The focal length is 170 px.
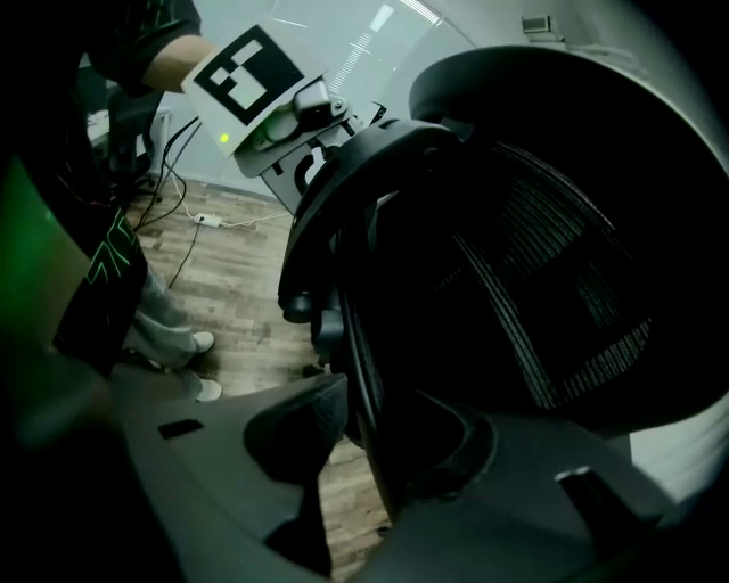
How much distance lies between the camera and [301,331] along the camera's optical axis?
0.980 metres

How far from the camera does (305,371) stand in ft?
2.840

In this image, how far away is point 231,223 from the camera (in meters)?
1.105

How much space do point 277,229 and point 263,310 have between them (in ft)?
2.583

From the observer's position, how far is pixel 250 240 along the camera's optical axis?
3.682 ft

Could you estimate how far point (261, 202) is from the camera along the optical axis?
1412mm

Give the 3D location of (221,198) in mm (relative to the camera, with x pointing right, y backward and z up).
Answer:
(-1391, -1169, 850)

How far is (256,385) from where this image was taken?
27.56 inches

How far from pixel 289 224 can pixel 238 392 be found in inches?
54.09

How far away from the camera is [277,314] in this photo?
956mm

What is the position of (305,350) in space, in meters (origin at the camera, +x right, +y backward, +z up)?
(-0.386, -0.934, -0.350)

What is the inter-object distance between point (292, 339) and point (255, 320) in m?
0.240

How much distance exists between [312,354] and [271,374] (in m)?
0.253

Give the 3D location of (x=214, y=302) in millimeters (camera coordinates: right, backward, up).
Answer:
(-902, -779, -69)

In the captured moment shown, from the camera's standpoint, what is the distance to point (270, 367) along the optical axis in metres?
0.781

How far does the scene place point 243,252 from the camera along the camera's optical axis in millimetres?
1043
